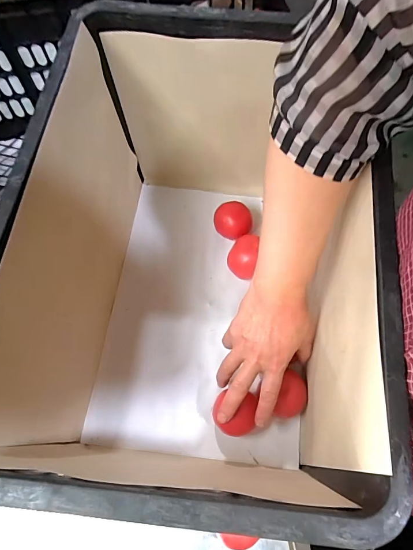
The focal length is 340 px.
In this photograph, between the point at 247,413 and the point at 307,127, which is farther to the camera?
the point at 247,413

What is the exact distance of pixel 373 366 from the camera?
0.243 m

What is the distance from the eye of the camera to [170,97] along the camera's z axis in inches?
19.65

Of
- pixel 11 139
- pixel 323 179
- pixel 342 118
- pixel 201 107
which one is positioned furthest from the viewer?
pixel 11 139

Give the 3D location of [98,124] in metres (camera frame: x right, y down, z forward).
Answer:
(-0.146, -0.199, 0.520)

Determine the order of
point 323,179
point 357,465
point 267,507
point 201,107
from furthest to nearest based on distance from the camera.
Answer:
point 201,107 → point 323,179 → point 357,465 → point 267,507

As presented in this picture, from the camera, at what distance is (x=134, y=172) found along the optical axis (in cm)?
59.7

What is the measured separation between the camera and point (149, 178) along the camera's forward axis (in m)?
0.621

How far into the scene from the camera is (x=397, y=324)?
239mm

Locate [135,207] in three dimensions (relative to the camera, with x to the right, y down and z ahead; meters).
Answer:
(-0.119, -0.106, 0.626)

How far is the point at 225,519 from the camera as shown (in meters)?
0.188

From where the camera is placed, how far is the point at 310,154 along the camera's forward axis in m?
0.290

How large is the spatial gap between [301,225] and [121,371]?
317 millimetres

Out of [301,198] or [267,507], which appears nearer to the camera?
[267,507]

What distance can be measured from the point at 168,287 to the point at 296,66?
0.340 meters

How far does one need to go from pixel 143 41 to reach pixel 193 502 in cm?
47.4

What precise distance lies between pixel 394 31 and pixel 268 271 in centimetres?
20.4

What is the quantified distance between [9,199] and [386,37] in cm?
30.2

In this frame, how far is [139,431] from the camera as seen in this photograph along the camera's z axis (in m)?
0.432

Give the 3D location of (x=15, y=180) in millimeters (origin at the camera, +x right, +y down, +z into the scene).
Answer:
(-161, -75, 316)

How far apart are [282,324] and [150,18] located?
36.2 cm

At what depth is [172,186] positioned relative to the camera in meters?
0.628

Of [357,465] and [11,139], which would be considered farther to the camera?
[11,139]
